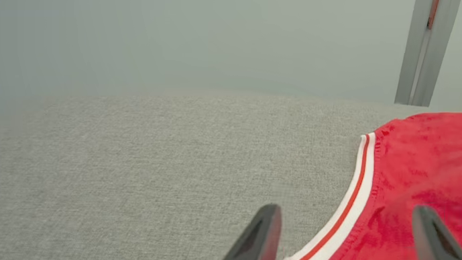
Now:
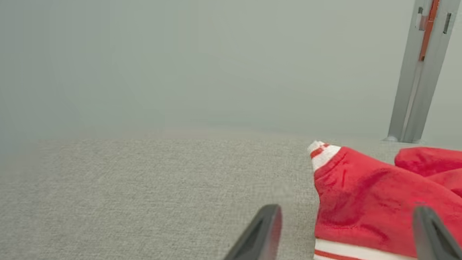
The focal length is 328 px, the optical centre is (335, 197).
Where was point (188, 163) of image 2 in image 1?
[178, 121]
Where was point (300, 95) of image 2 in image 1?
[303, 58]
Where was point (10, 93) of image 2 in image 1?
[5, 58]
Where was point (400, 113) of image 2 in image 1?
[408, 79]
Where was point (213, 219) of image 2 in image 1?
[201, 176]
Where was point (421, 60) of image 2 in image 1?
[431, 20]
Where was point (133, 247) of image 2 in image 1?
[114, 203]
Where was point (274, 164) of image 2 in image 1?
[269, 123]
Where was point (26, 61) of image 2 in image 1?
[19, 24]
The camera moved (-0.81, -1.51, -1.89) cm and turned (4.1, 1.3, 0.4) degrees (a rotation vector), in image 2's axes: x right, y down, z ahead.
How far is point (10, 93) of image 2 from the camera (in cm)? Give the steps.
In image 1: (5, 58)
Lens distortion: too large to triangulate
Depth: about 65.1 cm
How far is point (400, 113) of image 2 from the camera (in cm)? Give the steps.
In image 1: (408, 79)
Lens distortion: small
Corrected for the turn = (408, 79) rotated by (-4.1, -1.3, -0.4) degrees = (398, 105)
Disparity in y = 105 - 113 = -8 px, too small to triangulate
Depth: about 71.6 cm
